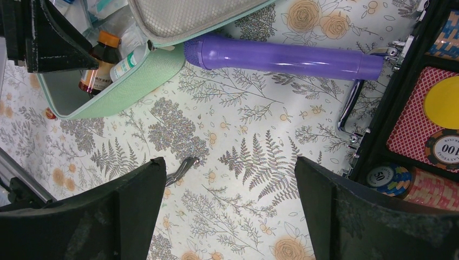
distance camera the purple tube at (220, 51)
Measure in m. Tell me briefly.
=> Around 0.288 m.
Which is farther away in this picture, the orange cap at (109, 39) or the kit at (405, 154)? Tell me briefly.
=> The orange cap, I'd say.
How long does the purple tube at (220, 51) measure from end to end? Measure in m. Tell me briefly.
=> About 0.227 m.
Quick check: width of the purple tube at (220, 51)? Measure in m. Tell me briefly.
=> Something like 0.031 m.
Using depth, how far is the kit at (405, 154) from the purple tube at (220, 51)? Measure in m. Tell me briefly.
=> Best guess: 0.235 m.
